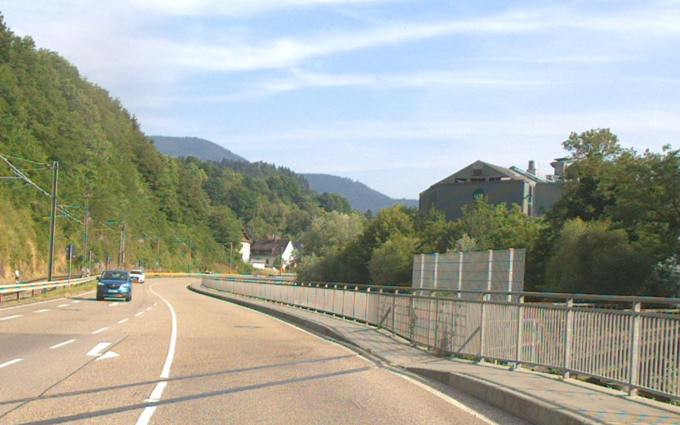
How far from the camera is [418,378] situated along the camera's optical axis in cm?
1647

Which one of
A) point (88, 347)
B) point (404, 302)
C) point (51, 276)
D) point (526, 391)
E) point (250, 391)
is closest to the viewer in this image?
point (526, 391)

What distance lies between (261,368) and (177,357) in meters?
2.53

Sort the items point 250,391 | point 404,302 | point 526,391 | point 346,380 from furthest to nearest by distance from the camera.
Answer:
point 404,302
point 346,380
point 250,391
point 526,391

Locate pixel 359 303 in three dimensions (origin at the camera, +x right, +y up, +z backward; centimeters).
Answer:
(63, -282, -3428)

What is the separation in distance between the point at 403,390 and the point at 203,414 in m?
3.85

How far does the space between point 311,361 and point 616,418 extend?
936cm

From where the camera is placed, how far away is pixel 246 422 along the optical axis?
11.3 m

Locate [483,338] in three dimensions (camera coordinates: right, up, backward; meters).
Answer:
(2.69, -2.26, -19.97)

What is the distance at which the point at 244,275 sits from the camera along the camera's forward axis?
72.1 metres

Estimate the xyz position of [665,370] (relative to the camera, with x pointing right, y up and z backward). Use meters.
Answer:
(3.75, -1.74, -12.30)

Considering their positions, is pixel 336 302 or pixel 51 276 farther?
pixel 51 276

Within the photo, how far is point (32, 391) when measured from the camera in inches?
530

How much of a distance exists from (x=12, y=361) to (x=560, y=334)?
29.9 feet

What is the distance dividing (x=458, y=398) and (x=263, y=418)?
3.34m

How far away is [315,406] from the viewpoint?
12723 mm

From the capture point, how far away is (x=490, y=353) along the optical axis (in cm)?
1949

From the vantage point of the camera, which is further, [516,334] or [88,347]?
[88,347]

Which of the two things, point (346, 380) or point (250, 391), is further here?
point (346, 380)

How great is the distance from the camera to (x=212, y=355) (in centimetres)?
1976

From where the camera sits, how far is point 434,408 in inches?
502

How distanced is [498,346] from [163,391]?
7.32 m

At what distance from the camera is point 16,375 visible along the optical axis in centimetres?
1554
